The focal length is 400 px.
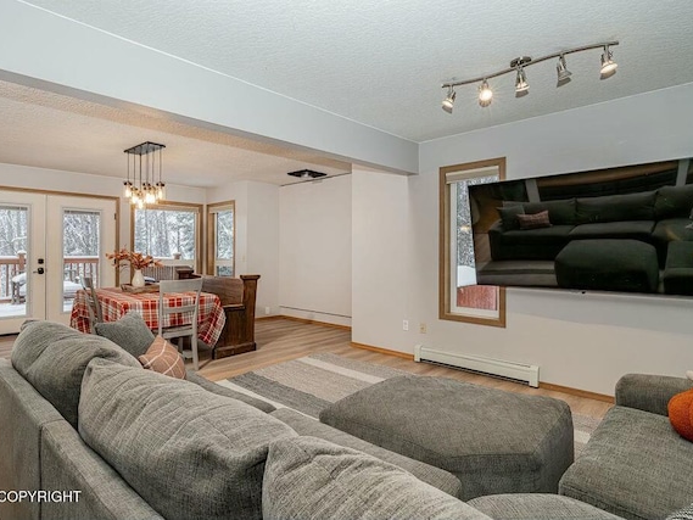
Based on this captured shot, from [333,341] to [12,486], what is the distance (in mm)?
4084

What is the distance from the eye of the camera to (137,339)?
209cm

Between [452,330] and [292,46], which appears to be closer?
[292,46]

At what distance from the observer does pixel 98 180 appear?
6118 mm

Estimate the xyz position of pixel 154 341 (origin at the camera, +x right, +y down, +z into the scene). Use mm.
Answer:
(-992, 420, 2028)

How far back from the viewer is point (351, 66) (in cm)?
253

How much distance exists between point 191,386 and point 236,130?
2.08m

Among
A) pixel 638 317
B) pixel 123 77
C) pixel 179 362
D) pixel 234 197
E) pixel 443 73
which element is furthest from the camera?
pixel 234 197

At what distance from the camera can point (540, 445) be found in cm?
162

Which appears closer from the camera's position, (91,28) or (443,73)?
(91,28)

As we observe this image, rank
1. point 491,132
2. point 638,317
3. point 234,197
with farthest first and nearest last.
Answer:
point 234,197, point 491,132, point 638,317

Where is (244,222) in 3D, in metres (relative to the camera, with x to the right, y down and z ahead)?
(-1.74, -0.64, 6.74)

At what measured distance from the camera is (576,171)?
3402 millimetres

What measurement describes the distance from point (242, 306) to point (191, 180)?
3.01 m

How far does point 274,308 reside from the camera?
7121 millimetres

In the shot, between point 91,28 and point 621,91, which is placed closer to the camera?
point 91,28

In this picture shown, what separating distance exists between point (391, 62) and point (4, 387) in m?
2.53

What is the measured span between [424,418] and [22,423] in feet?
4.94

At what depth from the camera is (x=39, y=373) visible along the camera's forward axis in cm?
138

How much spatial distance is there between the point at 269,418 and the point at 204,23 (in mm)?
2021

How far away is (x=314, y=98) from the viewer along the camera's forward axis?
304cm

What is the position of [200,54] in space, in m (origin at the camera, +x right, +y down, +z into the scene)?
(-0.86, -1.22, 2.33)

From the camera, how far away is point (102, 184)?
617 cm
